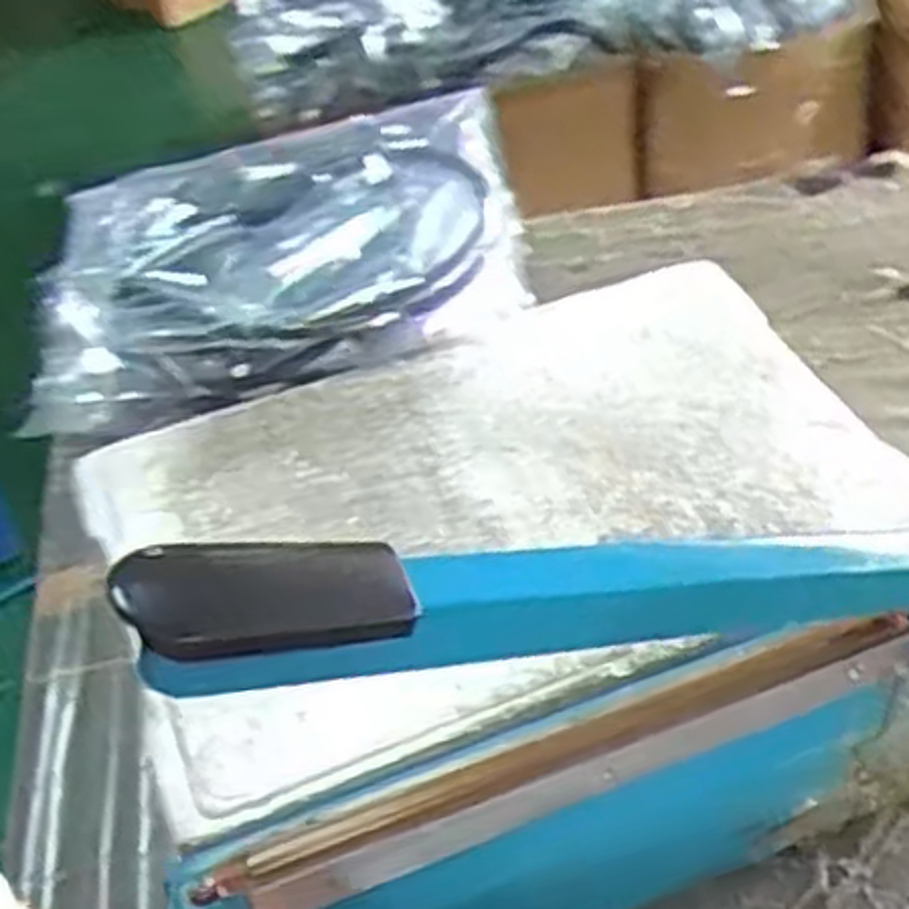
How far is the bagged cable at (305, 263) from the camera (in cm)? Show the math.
Opposite edges: (39, 327), (515, 206)
Actual size ≈ 30.9 cm
Apparent size = √((515 - 39)² + (327 - 206)²) = 491 px
Focal length ≈ 1260 px
Distance from the camera = focal length × actual size / apparent size = 1260 × 30.9 / 491 = 79.3 cm
